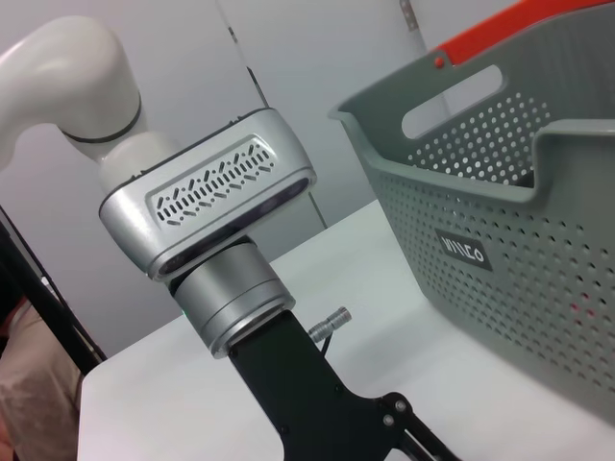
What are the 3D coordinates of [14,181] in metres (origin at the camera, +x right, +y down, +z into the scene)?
(-0.398, -0.070, 0.784)

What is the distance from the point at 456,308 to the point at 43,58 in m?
0.32

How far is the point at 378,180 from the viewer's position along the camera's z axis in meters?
0.45

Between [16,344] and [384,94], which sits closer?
[384,94]

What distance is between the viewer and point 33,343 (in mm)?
1239

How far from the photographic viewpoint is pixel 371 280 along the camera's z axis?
1.990 ft

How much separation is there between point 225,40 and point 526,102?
0.42m

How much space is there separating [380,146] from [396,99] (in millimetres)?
43

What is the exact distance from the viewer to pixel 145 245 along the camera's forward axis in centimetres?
28.8

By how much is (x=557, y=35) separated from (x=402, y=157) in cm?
17.2

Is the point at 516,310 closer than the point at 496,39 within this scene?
Yes

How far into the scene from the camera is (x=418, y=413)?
1.351 ft

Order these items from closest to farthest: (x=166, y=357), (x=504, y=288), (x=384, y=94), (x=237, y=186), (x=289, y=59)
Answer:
(x=237, y=186) → (x=504, y=288) → (x=384, y=94) → (x=166, y=357) → (x=289, y=59)

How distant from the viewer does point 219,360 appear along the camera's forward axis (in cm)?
60.6

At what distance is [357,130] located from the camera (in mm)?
428

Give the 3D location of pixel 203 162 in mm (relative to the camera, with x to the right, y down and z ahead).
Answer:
(-56, -36, 299)

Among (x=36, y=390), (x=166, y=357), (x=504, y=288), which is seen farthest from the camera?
(x=36, y=390)

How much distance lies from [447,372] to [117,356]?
17.97 inches

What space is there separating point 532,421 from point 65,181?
66.8 centimetres

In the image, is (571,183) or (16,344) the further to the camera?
(16,344)

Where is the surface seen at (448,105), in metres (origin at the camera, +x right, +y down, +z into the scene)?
(0.189, -0.179, 0.818)

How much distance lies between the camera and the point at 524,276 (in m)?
0.32

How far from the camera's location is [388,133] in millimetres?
512
